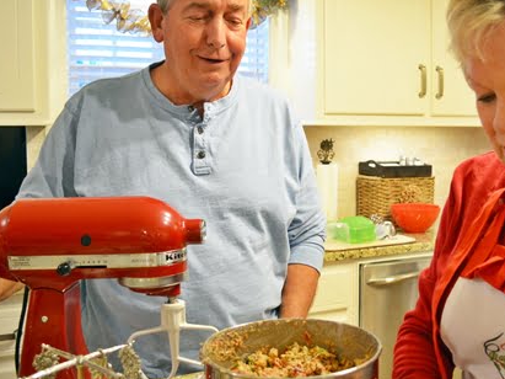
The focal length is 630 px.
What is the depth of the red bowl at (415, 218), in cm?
324.6
